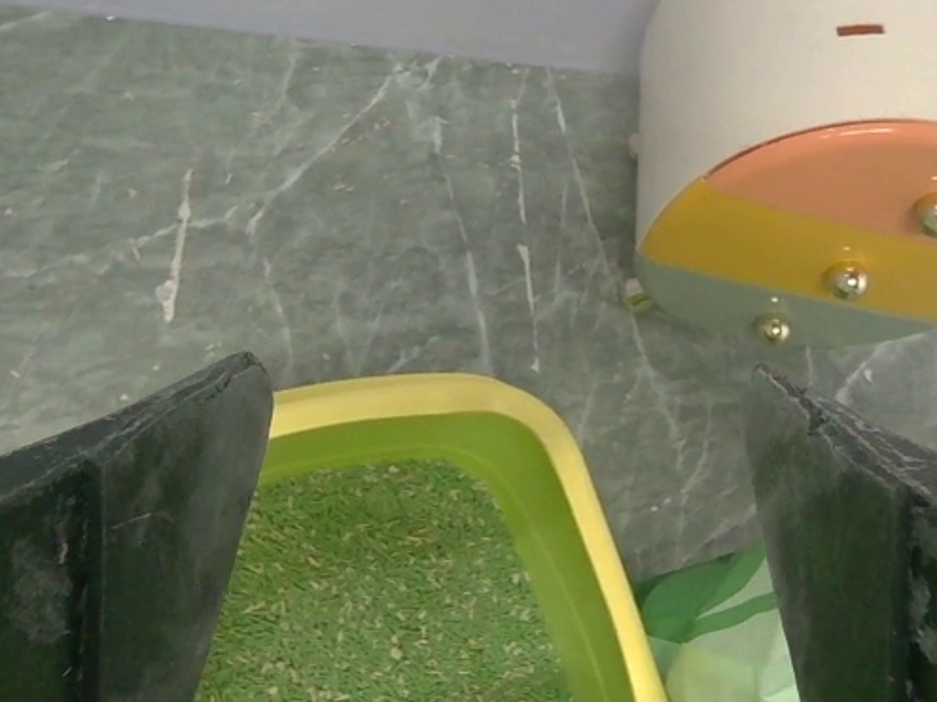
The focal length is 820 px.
Prompt: In this image, how far are the gripper's fingertips from the litter box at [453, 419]? Give it in inches.
Response: 8.7 inches

Prompt: I'd like the distance from the camera to the pale green printed bag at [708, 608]. Give it in inches.
Response: 15.9 inches

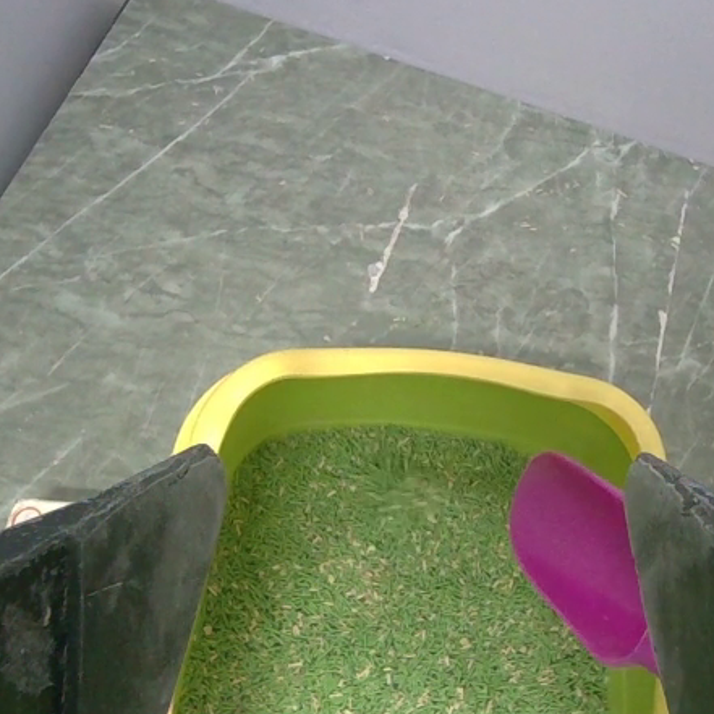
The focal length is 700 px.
Prompt: In this image, how far are the gripper's fingertips from the litter box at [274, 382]? Give it in inches.
Response: 7.9 inches

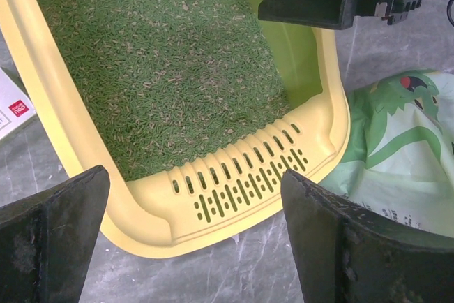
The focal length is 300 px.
Prompt: In this image, how far are the gripper's fingertips from the pale green printed bag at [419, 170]? Give it in inches.
Response: 9.2 inches

